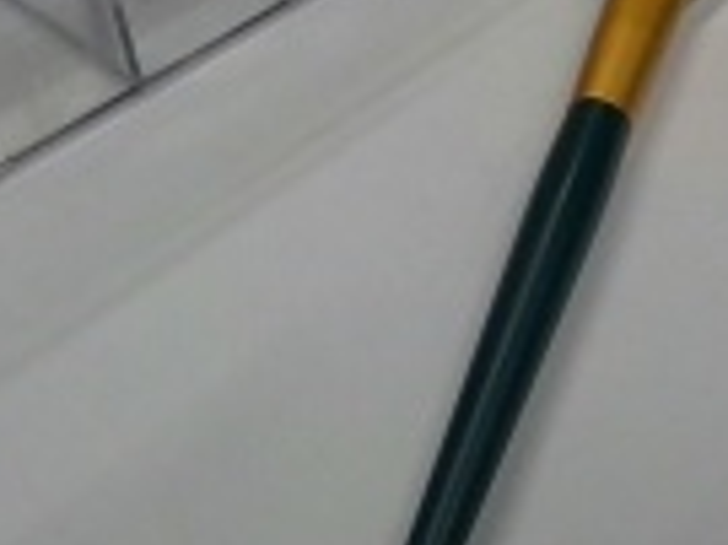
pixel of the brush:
(531,267)
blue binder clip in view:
No
